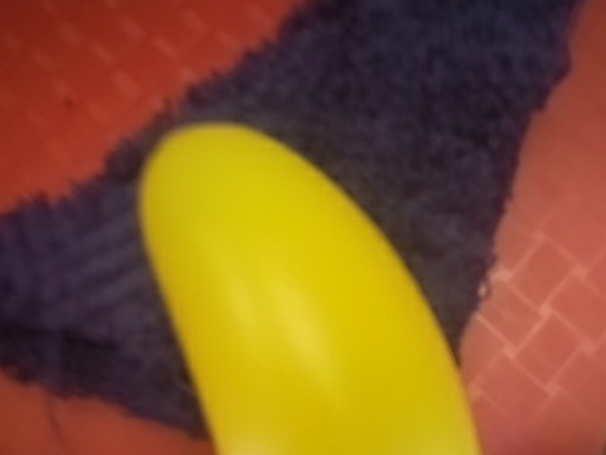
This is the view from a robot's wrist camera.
From this vantage point, how far off is the point at 89,410 (metres)? Reply in plain English.
It's about 0.090 meters away.
Which has the lower depth value, the point at 299,313 or the point at 218,8? Reply in plain English.
It's the point at 299,313.
How far from the camera would you say the banana seen at 329,436 is (metres)? Reply in plain English.
Close to 0.052 meters.
Between the banana seen at 329,436 and the point at 299,313, how far is it (metres)? Reply in plain English.
About 0.012 meters, straight-line.
camera to the point at 596,200 longer than camera to the point at 26,108? Reply YES or NO.
NO
how far apart the point at 26,108 and the point at 89,410
(in metres) Reply in plain English.
Estimated: 0.054 meters.
How far does the point at 599,24 lie from the point of view of this shot (metres)? Reply in plain English.
It's about 0.096 meters away.
